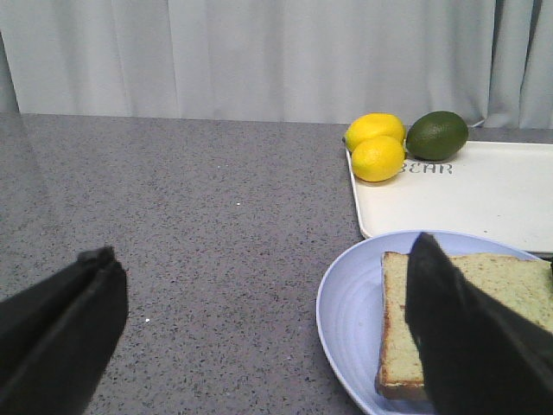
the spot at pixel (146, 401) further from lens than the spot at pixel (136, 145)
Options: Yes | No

No

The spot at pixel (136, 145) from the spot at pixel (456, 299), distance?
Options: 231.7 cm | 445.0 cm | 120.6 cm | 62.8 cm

62.8 cm

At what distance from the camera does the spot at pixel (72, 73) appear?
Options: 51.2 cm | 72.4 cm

72.4 cm

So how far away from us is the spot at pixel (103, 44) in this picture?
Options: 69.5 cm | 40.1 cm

69.5 cm

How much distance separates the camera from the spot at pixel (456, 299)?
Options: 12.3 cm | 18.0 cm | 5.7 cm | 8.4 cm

8.4 cm

